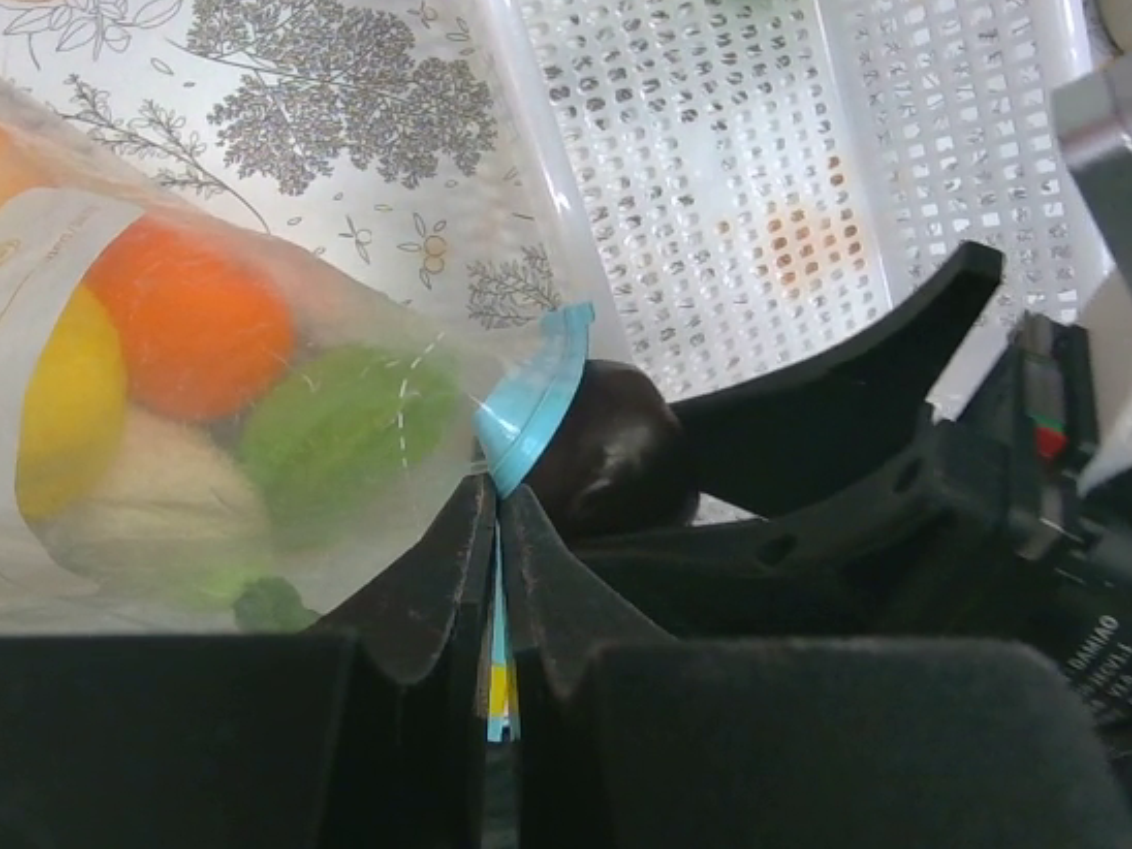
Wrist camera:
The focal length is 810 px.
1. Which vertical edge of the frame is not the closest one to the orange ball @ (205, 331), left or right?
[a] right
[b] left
a
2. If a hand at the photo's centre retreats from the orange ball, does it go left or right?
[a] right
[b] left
a
